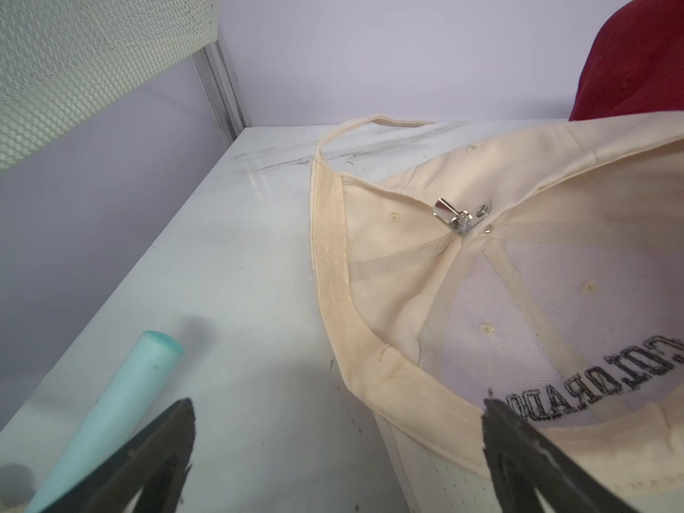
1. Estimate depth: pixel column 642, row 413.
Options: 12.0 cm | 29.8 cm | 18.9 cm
12.0 cm
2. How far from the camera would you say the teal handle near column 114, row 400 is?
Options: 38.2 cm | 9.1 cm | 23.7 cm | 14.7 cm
14.7 cm
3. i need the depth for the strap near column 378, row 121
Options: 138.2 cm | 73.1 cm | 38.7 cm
38.7 cm
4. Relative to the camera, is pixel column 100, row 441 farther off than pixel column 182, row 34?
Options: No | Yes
No
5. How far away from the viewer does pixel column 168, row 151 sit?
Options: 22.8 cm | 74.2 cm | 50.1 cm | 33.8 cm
33.8 cm
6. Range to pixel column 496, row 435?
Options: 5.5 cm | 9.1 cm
9.1 cm
